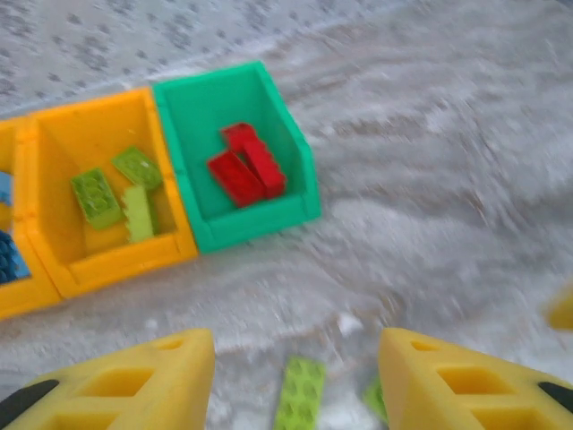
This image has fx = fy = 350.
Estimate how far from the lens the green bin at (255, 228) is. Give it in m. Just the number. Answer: 0.329
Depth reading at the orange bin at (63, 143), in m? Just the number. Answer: 0.367
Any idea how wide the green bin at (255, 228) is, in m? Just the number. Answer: 0.121
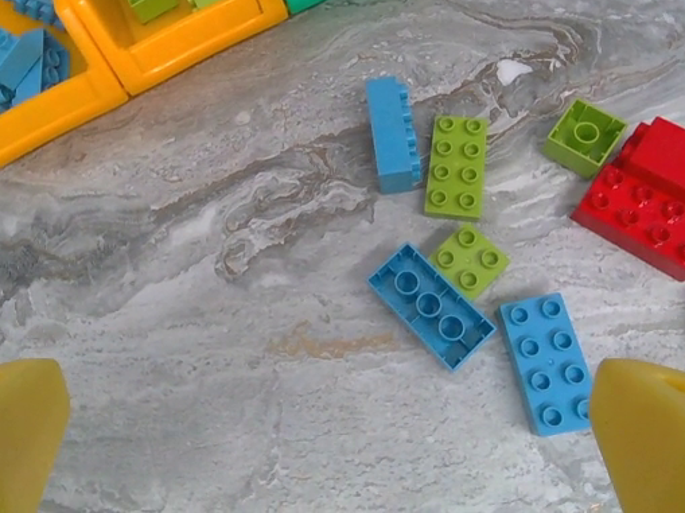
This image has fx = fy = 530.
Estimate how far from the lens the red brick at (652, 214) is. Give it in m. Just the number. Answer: 0.274
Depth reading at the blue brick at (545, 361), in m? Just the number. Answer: 0.257
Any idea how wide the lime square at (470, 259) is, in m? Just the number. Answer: 0.032
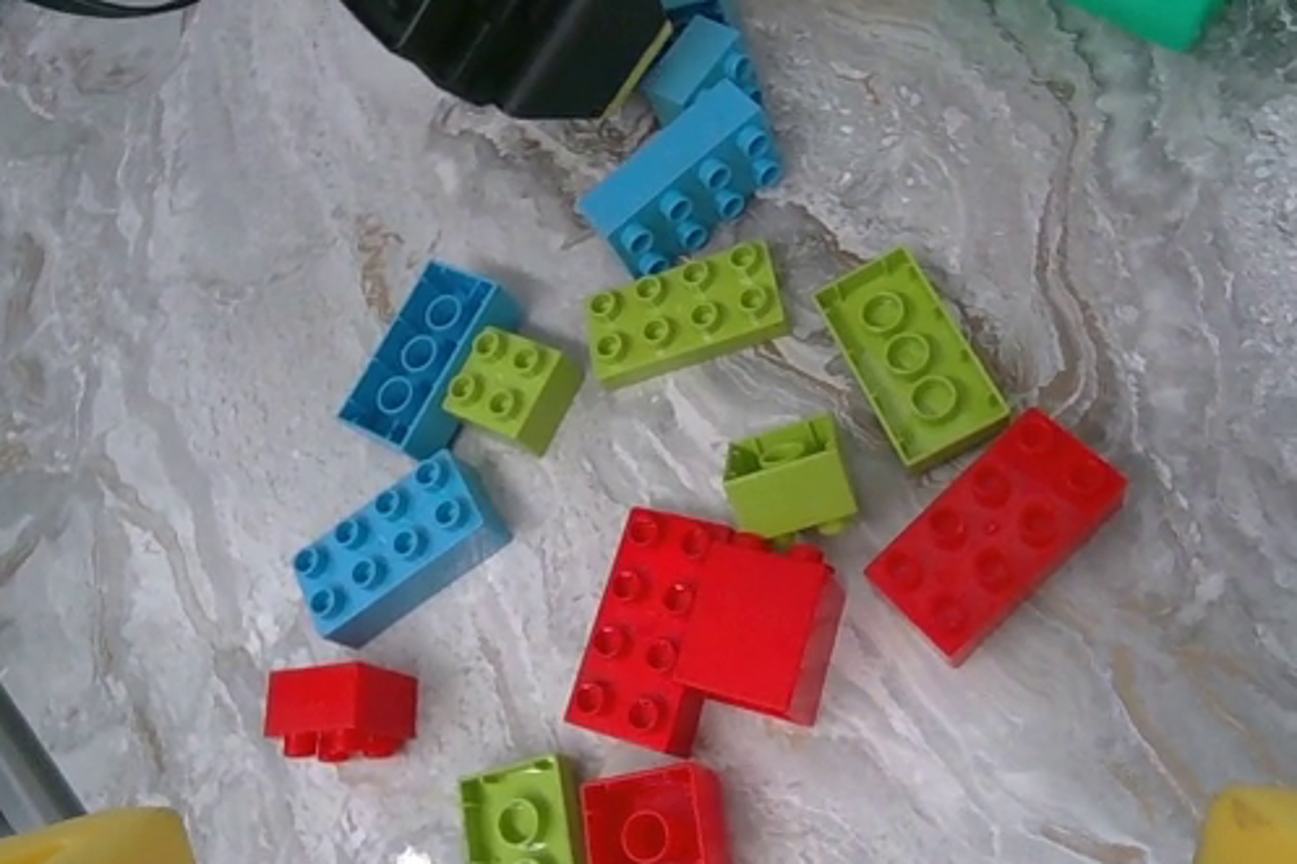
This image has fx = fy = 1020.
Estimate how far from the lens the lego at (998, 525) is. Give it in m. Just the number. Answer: 0.262
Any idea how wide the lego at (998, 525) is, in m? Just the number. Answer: 0.033
